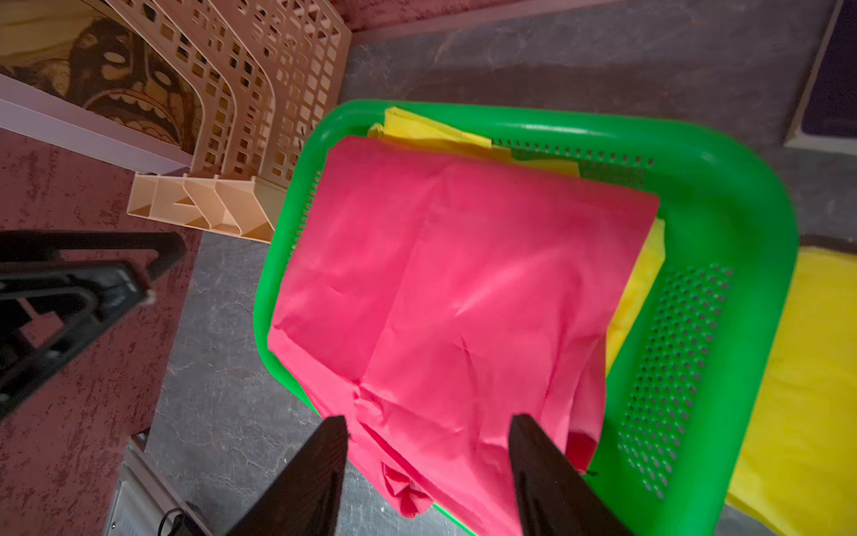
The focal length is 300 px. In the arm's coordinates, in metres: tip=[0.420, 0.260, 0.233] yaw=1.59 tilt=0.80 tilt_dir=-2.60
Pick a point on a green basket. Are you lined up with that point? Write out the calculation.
Green basket: at (742, 209)
Spot straight below the gripper: (502, 387)
Gap right in the picture ≈ 0.130 m
Gap up in the picture ≈ 0.094 m
Picture right, in the arm's axes = (cos(yaw), sin(yaw)) = (cos(1.59), sin(1.59)) = (-0.019, 1.000)
Picture up, in the arm's axes = (-sin(yaw), cos(yaw)) = (-1.000, -0.019)
Move = gap right × picture right + gap up × picture up = 0.130 × (-0.019, 1.000) + 0.094 × (-1.000, -0.019) = (-0.096, 0.128) m
Target = tip + move = (0.420, 0.260) + (-0.096, 0.128) = (0.324, 0.388) m
Length of the move = √((-0.096)² + 0.128²) = 0.160 m
Lined up (within 0.02 m)? 0.160 ≥ 0.02, so no
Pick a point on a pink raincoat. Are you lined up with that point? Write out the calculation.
Pink raincoat: at (439, 279)
Spot straight below the gripper: (502, 387)
Gap right in the picture ≈ -0.042 m
Gap up in the picture ≈ 0.066 m
Picture right, in the arm's axes = (cos(yaw), sin(yaw)) = (cos(1.59), sin(1.59)) = (-0.019, 1.000)
Picture up, in the arm's axes = (-sin(yaw), cos(yaw)) = (-1.000, -0.019)
Move = gap right × picture right + gap up × picture up = -0.042 × (-0.019, 1.000) + 0.066 × (-1.000, -0.019) = (-0.065, -0.043) m
Target = tip + move = (0.420, 0.260) + (-0.065, -0.043) = (0.355, 0.217) m
Length of the move = √((-0.065)² + (-0.043)²) = 0.078 m
Lined up (within 0.02 m)? 0.078 ≥ 0.02, so no
